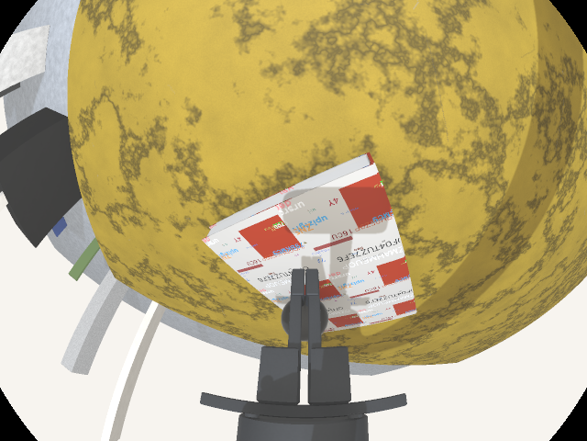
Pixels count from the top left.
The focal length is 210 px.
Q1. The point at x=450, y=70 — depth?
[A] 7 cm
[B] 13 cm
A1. [A]

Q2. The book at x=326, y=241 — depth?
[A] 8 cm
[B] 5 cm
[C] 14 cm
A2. [C]

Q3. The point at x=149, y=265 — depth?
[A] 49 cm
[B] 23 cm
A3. [B]

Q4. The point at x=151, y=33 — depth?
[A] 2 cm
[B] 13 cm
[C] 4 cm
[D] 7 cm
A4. [D]

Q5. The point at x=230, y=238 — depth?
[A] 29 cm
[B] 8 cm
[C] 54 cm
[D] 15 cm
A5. [D]

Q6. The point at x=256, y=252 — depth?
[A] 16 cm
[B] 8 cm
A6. [A]

